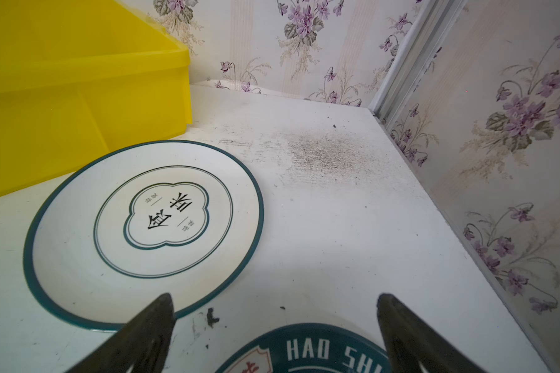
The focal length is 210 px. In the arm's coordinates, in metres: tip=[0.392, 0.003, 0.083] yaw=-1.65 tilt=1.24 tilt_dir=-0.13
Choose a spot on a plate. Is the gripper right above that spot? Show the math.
Plate: pixel (148, 226)
Where the gripper would land: (257, 335)
Offset right in the picture ≈ -0.102 m
Offset up in the picture ≈ 0.079 m
Picture right, in the arm's axes = (cos(yaw), sin(yaw)) = (cos(-1.65), sin(-1.65)) = (-0.079, -0.997)
Picture up, in the arm's axes = (-sin(yaw), cos(yaw)) = (0.997, -0.079)
Move = offset right * picture right + offset up * picture up = -0.102 * (-0.079, -0.997) + 0.079 * (0.997, -0.079) = (0.087, 0.095) m
Target = tip + move = (0.392, 0.003) + (0.087, 0.095) = (0.479, 0.098) m
Distance to move = sqrt(0.087^2 + 0.095^2) = 0.129 m
Lined up (within 0.02 m)? 0.129 >= 0.02, so no
